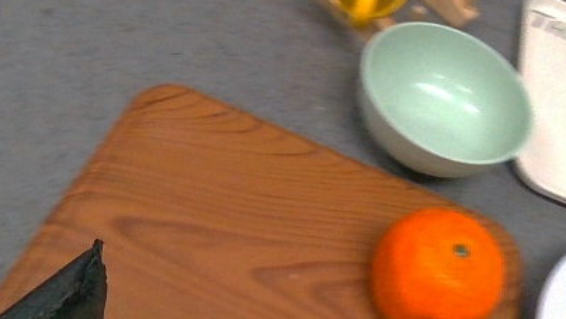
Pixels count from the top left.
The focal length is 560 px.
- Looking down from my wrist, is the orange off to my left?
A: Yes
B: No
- B: No
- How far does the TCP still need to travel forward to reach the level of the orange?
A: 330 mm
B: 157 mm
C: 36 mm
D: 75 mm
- B: 157 mm
